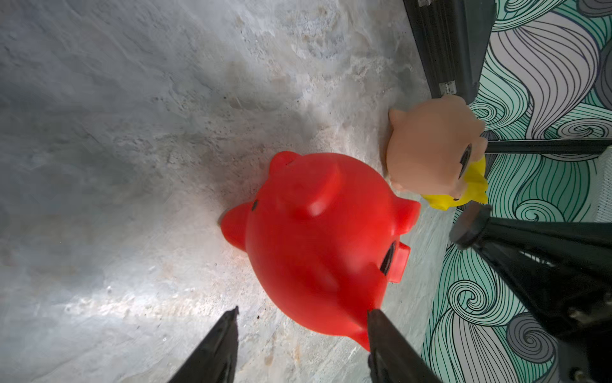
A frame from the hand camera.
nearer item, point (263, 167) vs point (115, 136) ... point (115, 136)
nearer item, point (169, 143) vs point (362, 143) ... point (169, 143)
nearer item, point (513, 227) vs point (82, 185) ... point (82, 185)
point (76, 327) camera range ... 11.5 cm
